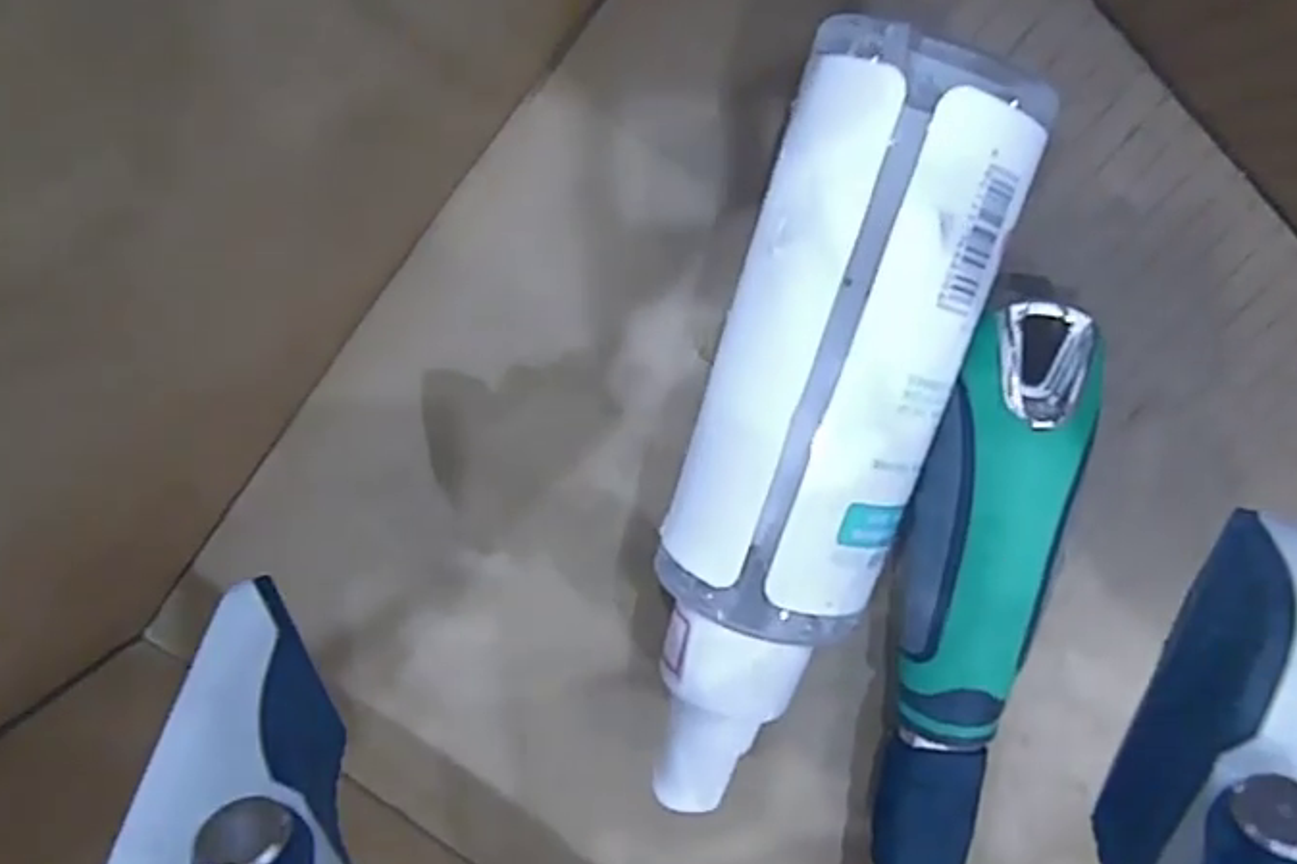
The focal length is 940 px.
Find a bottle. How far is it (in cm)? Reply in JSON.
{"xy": [909, 156], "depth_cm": 13.7}
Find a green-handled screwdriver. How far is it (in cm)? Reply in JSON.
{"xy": [986, 524], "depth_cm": 17.1}
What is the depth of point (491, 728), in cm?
20.7
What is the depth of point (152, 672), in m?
0.196
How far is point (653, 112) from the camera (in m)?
0.171
